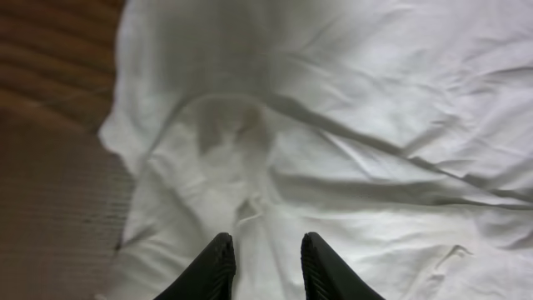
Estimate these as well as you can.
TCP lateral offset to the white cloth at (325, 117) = Right 4 cm.
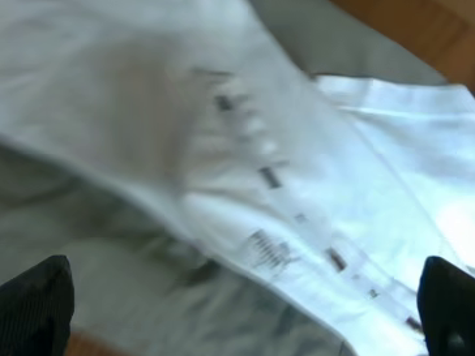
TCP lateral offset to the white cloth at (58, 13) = Left 12 cm.
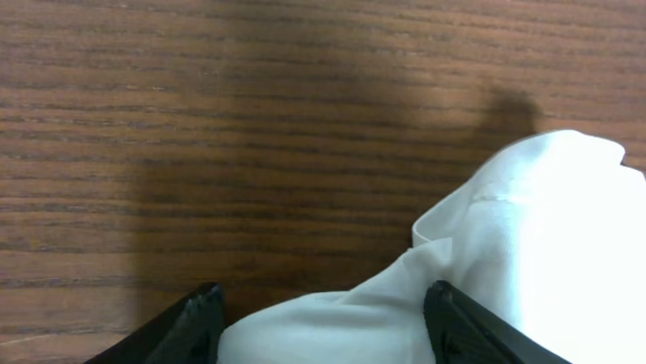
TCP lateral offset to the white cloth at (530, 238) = Right 6 cm.
